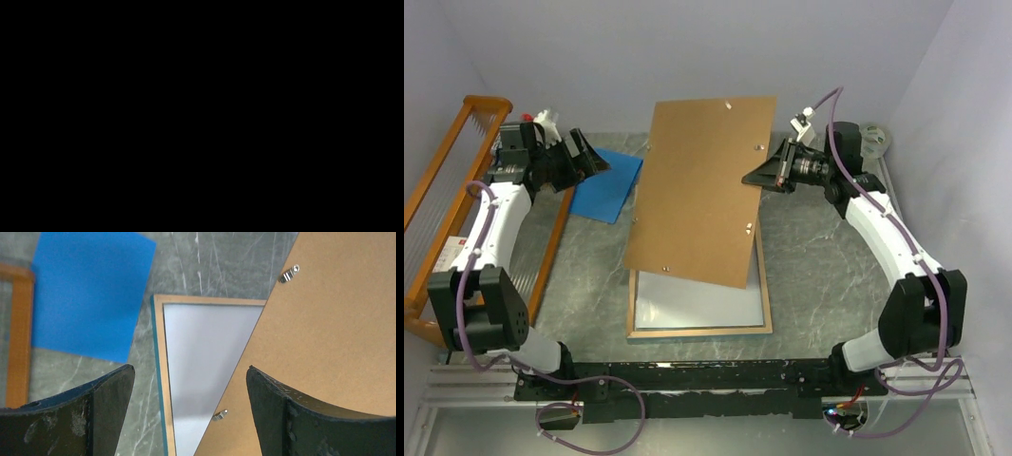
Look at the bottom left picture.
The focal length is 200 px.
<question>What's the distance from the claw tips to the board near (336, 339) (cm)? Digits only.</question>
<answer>17.7</answer>
